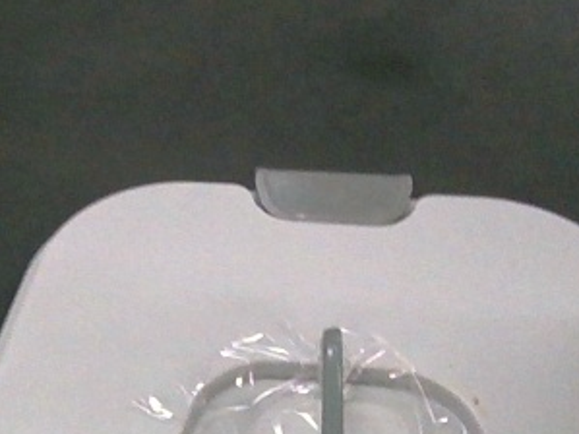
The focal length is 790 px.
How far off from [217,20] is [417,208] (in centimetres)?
26.0

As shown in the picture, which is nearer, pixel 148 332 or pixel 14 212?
pixel 148 332

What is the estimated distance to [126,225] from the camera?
0.910 ft

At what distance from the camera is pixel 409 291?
252 mm

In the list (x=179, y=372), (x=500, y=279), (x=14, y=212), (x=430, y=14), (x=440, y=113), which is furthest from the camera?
(x=430, y=14)

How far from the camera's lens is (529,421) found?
210 mm

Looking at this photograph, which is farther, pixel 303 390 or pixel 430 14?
pixel 430 14

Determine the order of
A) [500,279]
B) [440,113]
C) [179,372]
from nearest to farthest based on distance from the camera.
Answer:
1. [179,372]
2. [500,279]
3. [440,113]

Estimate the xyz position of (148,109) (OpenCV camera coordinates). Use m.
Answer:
(-0.076, -0.058, 0.422)

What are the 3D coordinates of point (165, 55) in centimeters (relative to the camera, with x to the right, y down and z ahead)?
(-7.4, -9.6, 47.2)

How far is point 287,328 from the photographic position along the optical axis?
22.7 cm

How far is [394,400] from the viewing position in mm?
213

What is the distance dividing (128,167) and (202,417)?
0.169 meters

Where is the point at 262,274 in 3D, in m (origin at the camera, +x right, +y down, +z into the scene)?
(-0.009, 0.018, 0.244)

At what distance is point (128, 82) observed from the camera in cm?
44.4

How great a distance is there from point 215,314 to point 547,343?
0.314ft

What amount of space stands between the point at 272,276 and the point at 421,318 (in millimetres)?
47

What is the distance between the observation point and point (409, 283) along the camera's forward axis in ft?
0.838

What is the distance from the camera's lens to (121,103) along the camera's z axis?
426 millimetres

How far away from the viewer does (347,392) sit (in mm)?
222

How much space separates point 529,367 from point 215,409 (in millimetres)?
94

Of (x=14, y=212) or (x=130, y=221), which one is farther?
(x=14, y=212)

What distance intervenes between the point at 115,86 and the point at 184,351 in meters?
0.261
